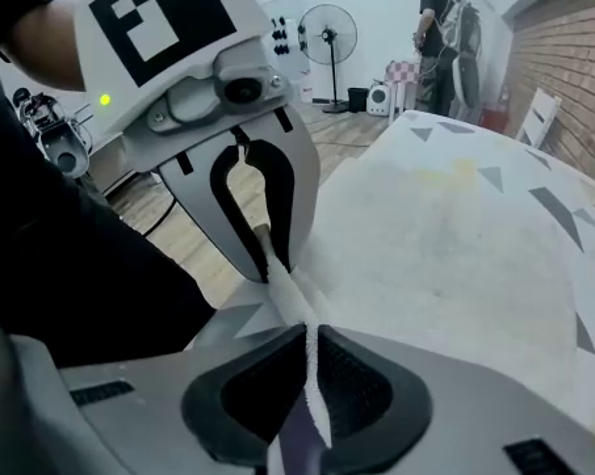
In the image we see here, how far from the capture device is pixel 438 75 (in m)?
1.22

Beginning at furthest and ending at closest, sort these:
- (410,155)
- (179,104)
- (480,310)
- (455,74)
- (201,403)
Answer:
(455,74) → (410,155) → (480,310) → (179,104) → (201,403)

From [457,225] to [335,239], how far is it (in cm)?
12.6

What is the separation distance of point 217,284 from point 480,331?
1140mm

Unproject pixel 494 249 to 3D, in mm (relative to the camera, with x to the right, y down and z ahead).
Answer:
(184, 13, 136)

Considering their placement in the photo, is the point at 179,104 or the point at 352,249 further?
the point at 352,249

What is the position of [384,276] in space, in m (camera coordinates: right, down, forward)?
(0.068, 0.031, 0.146)

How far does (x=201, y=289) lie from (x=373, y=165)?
110.6 centimetres

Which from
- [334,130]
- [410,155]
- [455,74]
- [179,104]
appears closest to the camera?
[179,104]

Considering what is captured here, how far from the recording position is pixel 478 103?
123.9cm

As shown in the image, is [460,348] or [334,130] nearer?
[460,348]

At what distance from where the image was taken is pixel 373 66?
6.429ft

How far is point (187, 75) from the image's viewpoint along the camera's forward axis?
0.229 feet

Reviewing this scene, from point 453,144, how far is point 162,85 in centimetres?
39.3

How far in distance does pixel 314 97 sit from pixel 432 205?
11.394ft

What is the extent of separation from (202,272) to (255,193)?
2.386 feet

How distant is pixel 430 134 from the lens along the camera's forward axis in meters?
0.29

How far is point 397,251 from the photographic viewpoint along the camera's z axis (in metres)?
0.16

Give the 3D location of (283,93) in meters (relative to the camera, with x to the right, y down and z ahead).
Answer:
(-0.010, -0.083, 0.100)

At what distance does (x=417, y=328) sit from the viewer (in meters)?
0.12

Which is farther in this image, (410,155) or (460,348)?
(410,155)

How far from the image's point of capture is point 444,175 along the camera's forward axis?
21.4 cm

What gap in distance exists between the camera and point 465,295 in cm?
12.0
